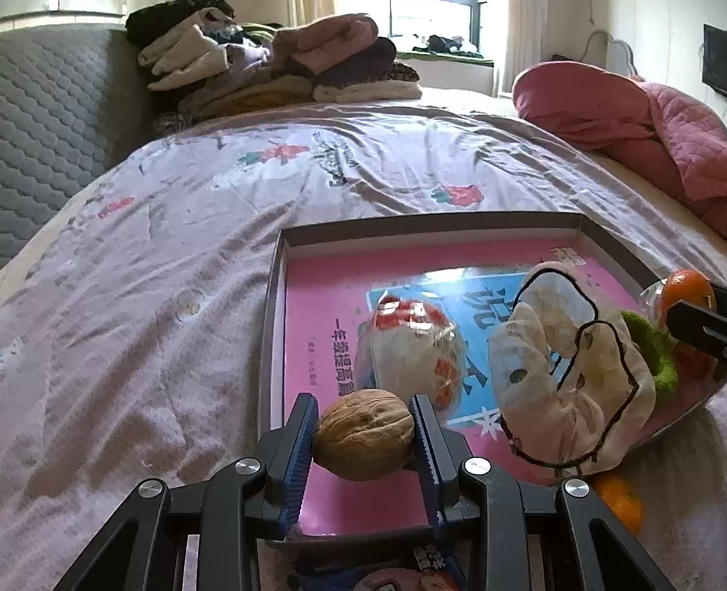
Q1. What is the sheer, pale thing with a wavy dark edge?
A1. It is a piece of thin, see-through fabric or netting with dark trim.

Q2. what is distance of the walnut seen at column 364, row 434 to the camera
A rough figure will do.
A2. About 9cm.

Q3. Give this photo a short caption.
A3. Gripper at work over a cluttered bed

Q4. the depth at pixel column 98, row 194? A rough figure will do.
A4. Its depth is about 45cm.

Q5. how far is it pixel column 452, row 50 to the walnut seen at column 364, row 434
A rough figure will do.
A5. Close to 326cm.

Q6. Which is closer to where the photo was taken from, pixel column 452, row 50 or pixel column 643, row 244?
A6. I'd say pixel column 643, row 244.

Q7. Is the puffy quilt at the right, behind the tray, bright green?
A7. No, it's pink.

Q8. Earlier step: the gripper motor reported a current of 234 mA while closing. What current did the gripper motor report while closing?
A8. The gripper motor reported 234 mA while closing.

